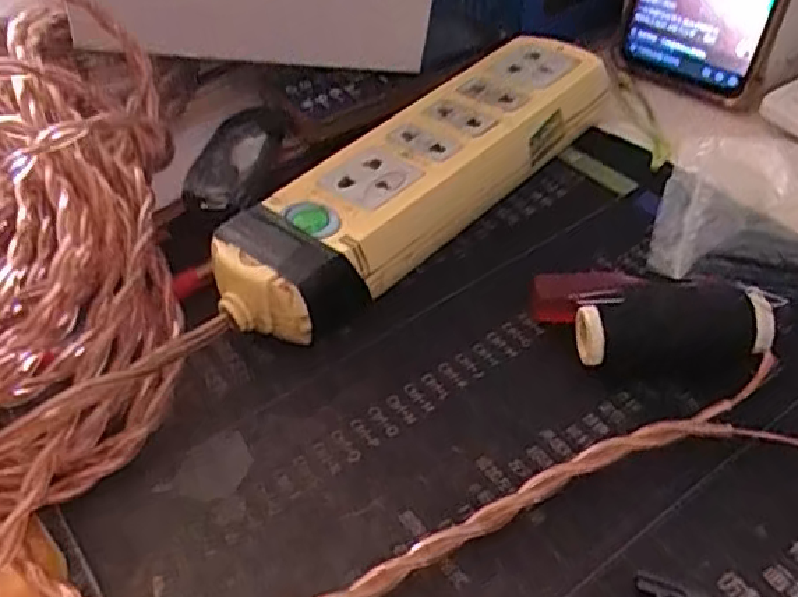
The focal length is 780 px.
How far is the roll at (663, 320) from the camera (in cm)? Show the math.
Endpoints: (574, 333), (775, 314)
True size: about 7.0 cm
Apparent size = sqrt((775 - 574)^2 + (333 - 314)^2) = 202 px
Distance from the camera = focal length * true size / apparent size = 780 * 7.0 / 202 = 27.0 cm
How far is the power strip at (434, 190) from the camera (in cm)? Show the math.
Endpoints: (222, 311), (601, 60)
True size: about 19.8 cm
Apparent size = sqrt((601 - 222)^2 + (311 - 60)^2) = 455 px
Distance from the camera = focal length * true size / apparent size = 780 * 19.8 / 455 = 33.9 cm
